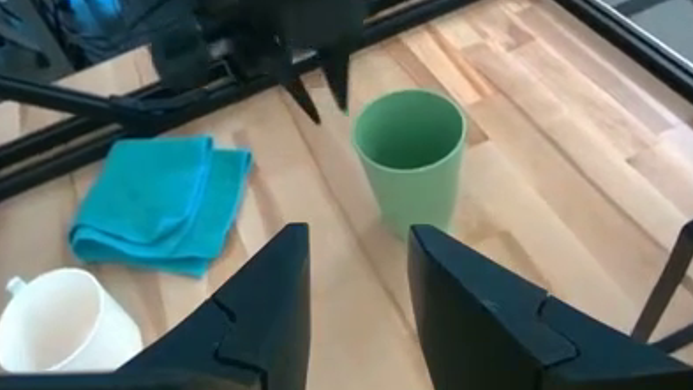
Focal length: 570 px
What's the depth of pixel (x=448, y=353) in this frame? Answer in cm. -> 9.0cm
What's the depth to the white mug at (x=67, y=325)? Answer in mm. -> 453mm
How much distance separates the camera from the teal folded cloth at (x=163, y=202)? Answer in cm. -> 58.5cm
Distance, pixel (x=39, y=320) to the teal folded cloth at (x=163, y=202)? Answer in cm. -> 17.2cm
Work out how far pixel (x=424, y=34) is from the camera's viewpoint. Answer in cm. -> 70.0cm
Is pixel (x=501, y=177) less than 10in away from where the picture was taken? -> No
